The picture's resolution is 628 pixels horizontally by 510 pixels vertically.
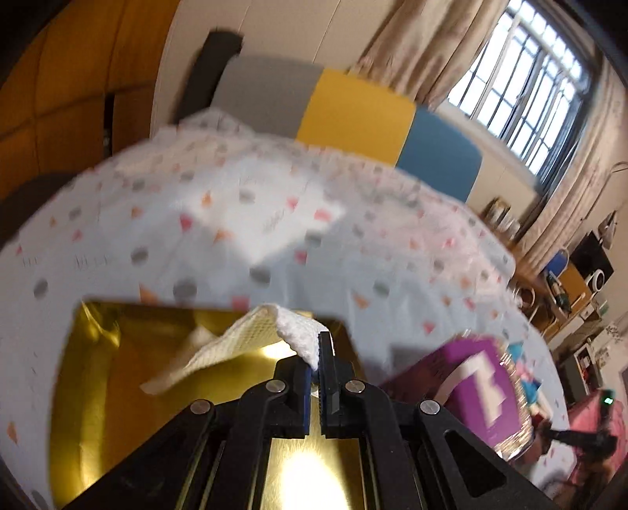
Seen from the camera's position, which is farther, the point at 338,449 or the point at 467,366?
the point at 338,449

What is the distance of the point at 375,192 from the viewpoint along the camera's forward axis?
68.9cm

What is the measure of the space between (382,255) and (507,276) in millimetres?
671

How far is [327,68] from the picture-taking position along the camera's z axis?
65.3 centimetres

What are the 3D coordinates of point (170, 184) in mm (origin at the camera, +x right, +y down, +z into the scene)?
(-253, -160, 356)

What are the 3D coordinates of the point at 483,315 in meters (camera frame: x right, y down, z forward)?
(0.385, 0.092, 0.434)

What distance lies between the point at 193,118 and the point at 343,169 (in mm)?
615

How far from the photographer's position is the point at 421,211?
2.073 feet

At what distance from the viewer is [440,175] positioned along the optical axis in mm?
799

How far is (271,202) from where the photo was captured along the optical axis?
1.359 feet

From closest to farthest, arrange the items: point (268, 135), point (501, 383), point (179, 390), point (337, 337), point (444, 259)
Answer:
point (501, 383) → point (179, 390) → point (337, 337) → point (444, 259) → point (268, 135)

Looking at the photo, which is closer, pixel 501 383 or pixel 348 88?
pixel 501 383

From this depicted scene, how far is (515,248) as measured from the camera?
1.026 meters

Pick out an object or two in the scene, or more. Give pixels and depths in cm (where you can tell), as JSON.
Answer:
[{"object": "shiny gold tray", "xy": [117, 353], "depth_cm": 17.6}, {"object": "white cloth", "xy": [235, 343]}, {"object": "purple box", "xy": [471, 388], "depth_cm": 13.9}]

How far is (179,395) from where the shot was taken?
179mm

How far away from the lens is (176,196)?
0.346 m

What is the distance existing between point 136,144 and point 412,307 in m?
1.395

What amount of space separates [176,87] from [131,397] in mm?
1348
